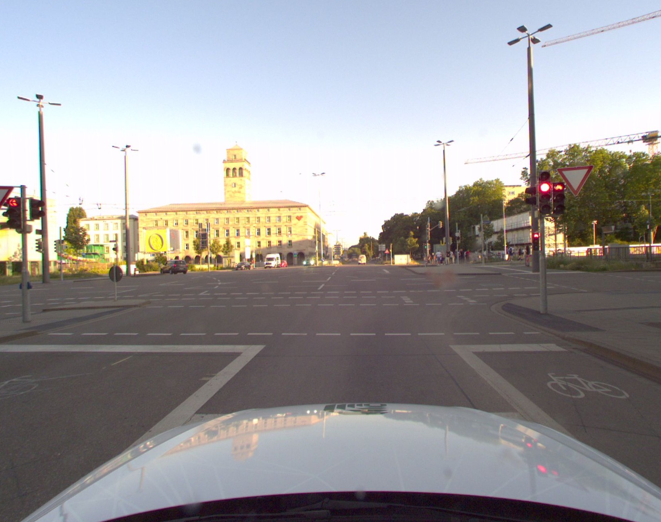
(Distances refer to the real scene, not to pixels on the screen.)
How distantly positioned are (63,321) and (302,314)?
605cm

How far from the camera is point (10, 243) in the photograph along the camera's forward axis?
63.1m

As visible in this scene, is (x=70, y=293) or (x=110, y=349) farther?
(x=70, y=293)

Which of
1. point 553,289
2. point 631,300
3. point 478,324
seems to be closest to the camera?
point 478,324

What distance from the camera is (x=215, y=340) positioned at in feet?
24.5

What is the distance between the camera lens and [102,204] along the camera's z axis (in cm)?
3631

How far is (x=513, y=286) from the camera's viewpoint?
1636cm

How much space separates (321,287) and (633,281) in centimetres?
1447

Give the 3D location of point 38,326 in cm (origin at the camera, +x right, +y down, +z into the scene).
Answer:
(-691, 154, 956)

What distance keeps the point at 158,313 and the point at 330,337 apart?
20.8 feet

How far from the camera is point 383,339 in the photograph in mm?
7241

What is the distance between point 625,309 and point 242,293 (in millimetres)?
13776

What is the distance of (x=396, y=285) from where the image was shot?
18482mm

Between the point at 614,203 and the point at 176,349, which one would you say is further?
the point at 614,203

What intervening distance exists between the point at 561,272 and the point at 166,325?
71.6 feet

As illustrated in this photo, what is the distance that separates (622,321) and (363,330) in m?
5.65

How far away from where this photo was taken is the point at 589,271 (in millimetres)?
23342

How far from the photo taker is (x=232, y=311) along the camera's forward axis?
1152 cm

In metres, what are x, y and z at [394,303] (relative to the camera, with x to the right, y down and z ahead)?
(2.05, 1.36, 12.26)

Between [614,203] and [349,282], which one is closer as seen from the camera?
[349,282]

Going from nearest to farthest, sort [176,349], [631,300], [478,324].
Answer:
[176,349] → [478,324] → [631,300]

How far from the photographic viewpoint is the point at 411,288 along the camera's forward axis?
1726cm

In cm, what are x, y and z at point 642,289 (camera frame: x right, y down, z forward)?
(1204, 111, 1425)
